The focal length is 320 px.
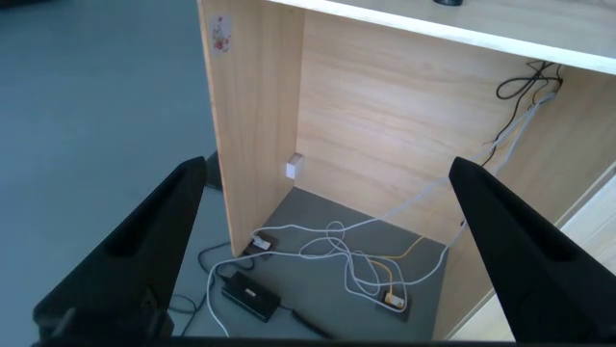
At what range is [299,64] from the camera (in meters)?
1.038

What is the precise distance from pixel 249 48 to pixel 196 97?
48.79 inches

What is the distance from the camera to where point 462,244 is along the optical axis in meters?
1.080

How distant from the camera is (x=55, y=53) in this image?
86.09 inches

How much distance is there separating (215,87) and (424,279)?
0.959m

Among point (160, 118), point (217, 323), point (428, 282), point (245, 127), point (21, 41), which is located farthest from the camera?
point (21, 41)

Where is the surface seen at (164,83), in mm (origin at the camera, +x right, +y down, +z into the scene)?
(-901, -597, 1972)

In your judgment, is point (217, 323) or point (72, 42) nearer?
point (217, 323)

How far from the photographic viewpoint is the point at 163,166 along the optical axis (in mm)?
1522

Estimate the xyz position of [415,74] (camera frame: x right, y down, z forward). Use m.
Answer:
(0.318, -0.306, 0.927)

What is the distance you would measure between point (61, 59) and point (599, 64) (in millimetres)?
2781

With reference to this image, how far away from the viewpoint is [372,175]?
1212 mm

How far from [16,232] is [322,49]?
1362mm

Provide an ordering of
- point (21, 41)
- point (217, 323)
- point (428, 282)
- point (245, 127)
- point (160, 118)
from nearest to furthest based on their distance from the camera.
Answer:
point (245, 127) < point (217, 323) < point (428, 282) < point (160, 118) < point (21, 41)

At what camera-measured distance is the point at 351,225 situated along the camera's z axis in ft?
4.240

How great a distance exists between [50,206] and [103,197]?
0.664ft

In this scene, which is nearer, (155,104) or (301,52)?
(301,52)

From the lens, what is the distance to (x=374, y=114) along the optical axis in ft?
3.466

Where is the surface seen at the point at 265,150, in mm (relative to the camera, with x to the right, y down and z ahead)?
(-140, -91, 1043)

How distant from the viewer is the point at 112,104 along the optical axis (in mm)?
1851

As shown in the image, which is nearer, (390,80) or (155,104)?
(390,80)

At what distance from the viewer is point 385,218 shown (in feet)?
4.291

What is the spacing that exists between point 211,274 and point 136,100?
50.96 inches
